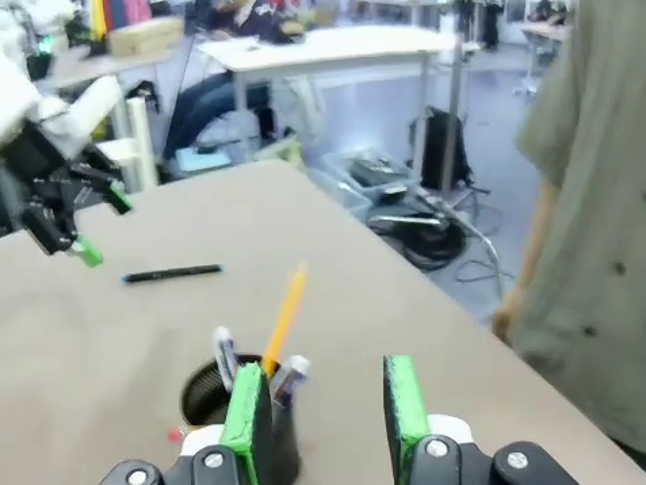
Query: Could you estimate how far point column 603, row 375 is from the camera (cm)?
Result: 54.9
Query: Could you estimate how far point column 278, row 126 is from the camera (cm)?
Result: 285.9
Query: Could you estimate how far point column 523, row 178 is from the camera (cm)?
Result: 275.6
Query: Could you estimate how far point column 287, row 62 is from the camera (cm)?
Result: 176.5
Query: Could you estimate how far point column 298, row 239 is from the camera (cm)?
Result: 67.6
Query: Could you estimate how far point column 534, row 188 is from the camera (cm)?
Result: 264.7
